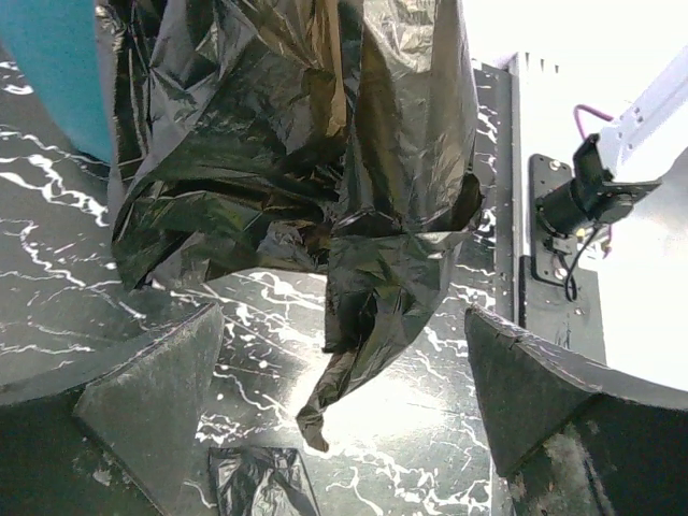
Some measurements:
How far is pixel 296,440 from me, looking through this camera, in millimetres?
393 millimetres

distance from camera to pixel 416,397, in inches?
17.4 inches

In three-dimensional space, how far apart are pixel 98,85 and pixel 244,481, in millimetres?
333 millimetres

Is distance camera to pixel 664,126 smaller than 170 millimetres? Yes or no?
no

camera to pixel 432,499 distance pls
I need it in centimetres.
41.1 centimetres

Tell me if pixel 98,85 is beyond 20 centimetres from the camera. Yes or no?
yes

